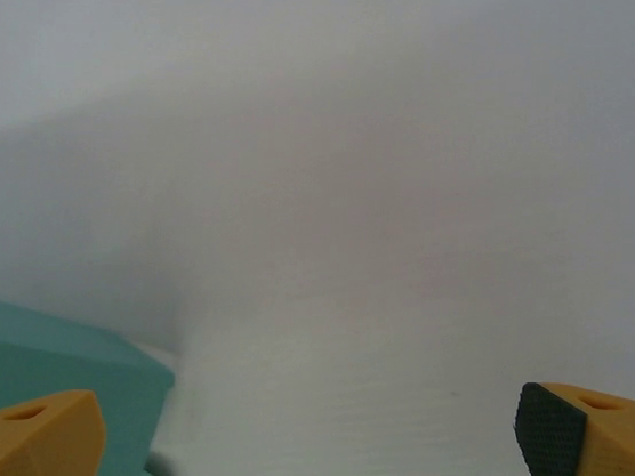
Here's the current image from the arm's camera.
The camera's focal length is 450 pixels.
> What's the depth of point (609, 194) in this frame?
roughly 13 cm
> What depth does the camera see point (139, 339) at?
roughly 17 cm
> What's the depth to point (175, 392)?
roughly 17 cm
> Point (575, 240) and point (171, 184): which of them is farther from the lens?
point (171, 184)
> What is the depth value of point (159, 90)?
roughly 19 cm
